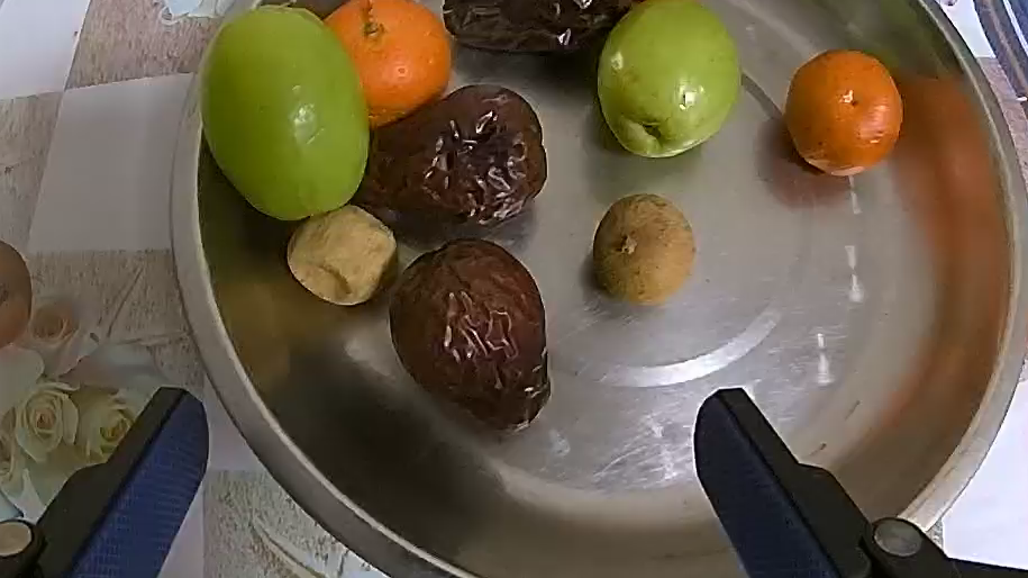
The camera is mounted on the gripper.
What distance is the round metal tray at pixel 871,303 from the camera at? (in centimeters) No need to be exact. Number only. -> 17
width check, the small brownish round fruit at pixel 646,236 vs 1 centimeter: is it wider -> yes
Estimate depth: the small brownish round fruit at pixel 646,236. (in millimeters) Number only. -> 158
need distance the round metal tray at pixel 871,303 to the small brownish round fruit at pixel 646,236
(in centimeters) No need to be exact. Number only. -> 8
